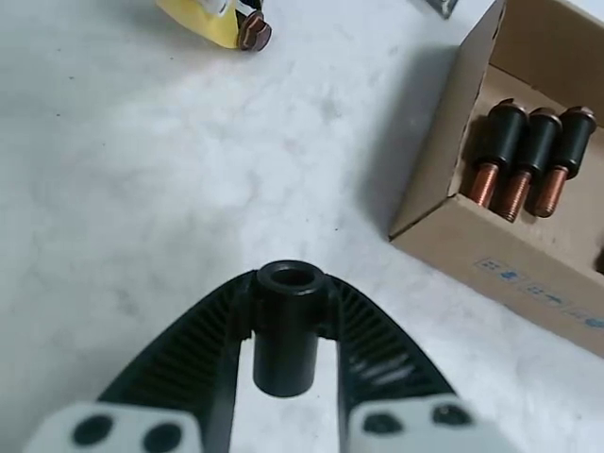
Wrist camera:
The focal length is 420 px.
Q: From where the camera stands, is the spot at (356, 110) or the spot at (35, 94) closer?
A: the spot at (35, 94)
Q: Looking at this photo, what's the depth of the spot at (356, 16)?
A: approx. 0.240 meters
Q: Find the distance between the spot at (202, 243) and the camera.
A: approx. 0.174 meters
Q: the depth at the spot at (373, 246)?
A: approx. 0.191 meters
Q: Under 0.3 meters from the camera, the spot at (316, 189)? Yes or no?
A: yes
Q: Depth reading at the spot at (291, 169)?
A: approx. 0.196 meters
